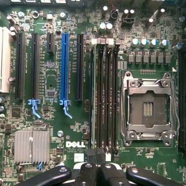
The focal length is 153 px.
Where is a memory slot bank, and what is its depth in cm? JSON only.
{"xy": [106, 97], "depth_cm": 21.1}
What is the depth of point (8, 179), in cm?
20.8
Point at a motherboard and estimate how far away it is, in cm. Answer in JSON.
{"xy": [53, 128], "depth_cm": 21.1}
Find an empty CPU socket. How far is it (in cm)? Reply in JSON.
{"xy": [146, 104], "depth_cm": 21.2}
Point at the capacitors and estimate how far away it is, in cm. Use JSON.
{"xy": [143, 42], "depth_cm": 20.9}
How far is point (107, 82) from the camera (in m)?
0.21
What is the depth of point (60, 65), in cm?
21.4
